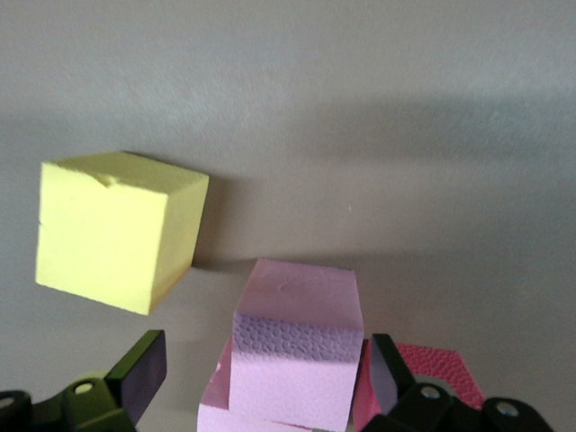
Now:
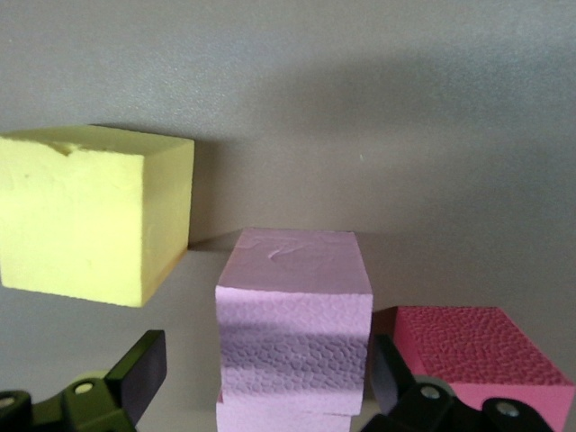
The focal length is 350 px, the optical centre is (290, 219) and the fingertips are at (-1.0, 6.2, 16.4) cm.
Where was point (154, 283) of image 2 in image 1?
[160, 294]
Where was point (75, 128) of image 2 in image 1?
[112, 156]
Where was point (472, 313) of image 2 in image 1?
[432, 354]
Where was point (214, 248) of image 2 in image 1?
[215, 268]
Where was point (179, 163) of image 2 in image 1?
[194, 196]
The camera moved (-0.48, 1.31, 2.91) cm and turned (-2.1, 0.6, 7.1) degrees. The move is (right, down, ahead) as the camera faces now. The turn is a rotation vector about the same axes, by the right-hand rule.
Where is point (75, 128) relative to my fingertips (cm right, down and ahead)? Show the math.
Same point in image 1: (112, 156)
Lens distortion: small
With the camera's turn undone = (112, 156) rotated by (2.1, -0.6, -7.1) degrees = (99, 165)
Parallax in y = 165 - 128 = 37 px
Pixels from centre = 165 - 219 = -54 px
Depth = (focal length * move down - pixels from centre * move ahead) / parallax = (350 * 1.31 - (-54) * 2.91) / 37 = (458.5 - (-157.14)) / 37 = 615.64 / 37 = 16.6 cm
Right of the camera ~ -10.4 cm
Down from the camera ~ -4.4 cm
Offset = (right, down, depth) - fingertips = (-10.4, -4.4, 16.6) - (-1.0, 6.2, 16.4) = (-9.4, -10.6, 0.2) cm
Between the fingers? no
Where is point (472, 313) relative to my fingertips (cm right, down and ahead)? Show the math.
Same point in image 1: (432, 354)
Lens distortion: small
With the camera's turn undone = (432, 354) rotated by (2.1, -0.6, -7.1) degrees = (441, 321)
Parallax in x = 441 - 472 = -31 px
Pixels from centre = 441 - 290 = 151 px
Depth = (focal length * move right - pixels from centre * move ahead) / parallax = (350 * (-0.48) - 151 * 2.91) / (-31) = (-168 - 439.41) / (-31) = -607.41 / (-31) = 19.6 cm
Right of the camera = (x - centre x) * depth / focal length = (472 - 290) * 19.6 / 350 = 10.2 cm
Down from the camera = (y - centre y) * depth / focal length = (313 - 219) * 19.6 / 350 = 5.3 cm
Offset = (right, down, depth) - fingertips = (10.2, 5.3, 19.6) - (-1.0, 6.2, 16.4) = (11.2, -0.9, 3.2) cm
Between the fingers? no
